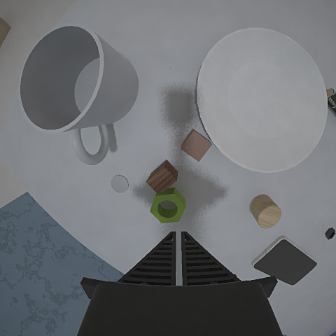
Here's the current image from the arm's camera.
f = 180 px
Could you tell me how far to the left or right the mug at column 72, row 83 is from the fingers? No need to be exact. Write numbers in words.
Answer: Left thirteen centimetres
Could you tell me how far to the left or right the phone at column 285, row 262 is from the fingers? No need to be exact. Write numbers in words.
Answer: Right nineteen centimetres
Could you tell me how far to the left or right the coin at column 120, row 183 is from the fingers? No need to be exact. Write numbers in words.
Answer: Left eight centimetres
